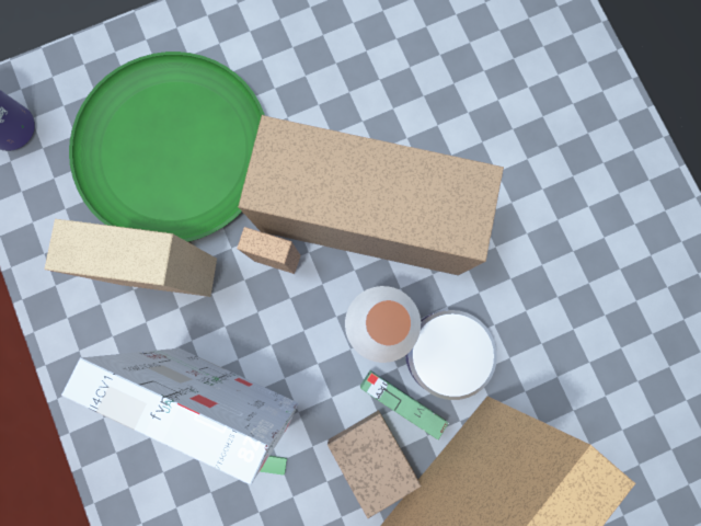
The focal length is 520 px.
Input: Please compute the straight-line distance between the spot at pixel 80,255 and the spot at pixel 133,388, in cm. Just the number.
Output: 13
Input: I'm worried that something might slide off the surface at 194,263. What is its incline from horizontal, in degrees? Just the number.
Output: 90
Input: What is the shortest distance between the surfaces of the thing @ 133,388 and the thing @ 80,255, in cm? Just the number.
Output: 6
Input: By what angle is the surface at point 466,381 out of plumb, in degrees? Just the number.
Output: 90
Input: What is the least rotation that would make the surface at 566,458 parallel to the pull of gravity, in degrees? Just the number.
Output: 0
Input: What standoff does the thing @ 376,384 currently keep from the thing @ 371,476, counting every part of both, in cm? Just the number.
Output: 1
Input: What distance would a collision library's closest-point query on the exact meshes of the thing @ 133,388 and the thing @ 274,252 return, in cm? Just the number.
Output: 11
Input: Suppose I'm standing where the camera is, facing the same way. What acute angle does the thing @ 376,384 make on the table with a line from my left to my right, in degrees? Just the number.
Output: 33
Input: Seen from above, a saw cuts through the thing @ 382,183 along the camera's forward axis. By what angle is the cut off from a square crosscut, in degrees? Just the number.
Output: 13
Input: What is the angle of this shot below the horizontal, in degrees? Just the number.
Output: 83
